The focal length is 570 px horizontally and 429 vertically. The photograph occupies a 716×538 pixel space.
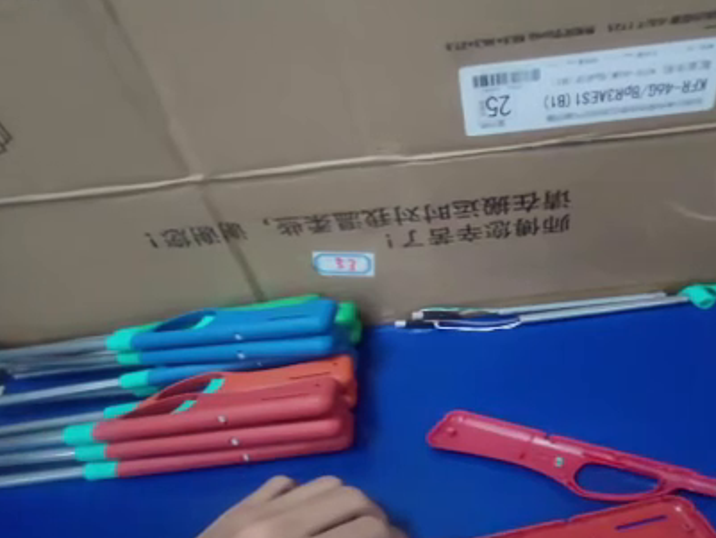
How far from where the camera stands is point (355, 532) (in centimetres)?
22.3

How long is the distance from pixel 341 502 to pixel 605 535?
0.417ft

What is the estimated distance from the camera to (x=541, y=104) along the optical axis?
331mm

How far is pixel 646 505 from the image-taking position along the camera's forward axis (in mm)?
249

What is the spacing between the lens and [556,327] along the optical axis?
0.413 m

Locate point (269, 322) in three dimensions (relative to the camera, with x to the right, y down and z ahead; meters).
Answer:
(-0.054, 0.047, 0.376)

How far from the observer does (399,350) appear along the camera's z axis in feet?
1.376

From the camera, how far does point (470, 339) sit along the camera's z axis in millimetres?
414

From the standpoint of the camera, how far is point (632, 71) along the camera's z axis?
0.316 metres

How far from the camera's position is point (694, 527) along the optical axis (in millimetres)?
233

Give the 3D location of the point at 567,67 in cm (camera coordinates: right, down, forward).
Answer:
(11.7, -14.4, 31.8)

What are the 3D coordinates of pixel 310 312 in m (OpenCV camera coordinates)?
(-0.028, 0.038, 0.371)

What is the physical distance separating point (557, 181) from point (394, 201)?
0.107 metres

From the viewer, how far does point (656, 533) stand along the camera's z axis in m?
0.235
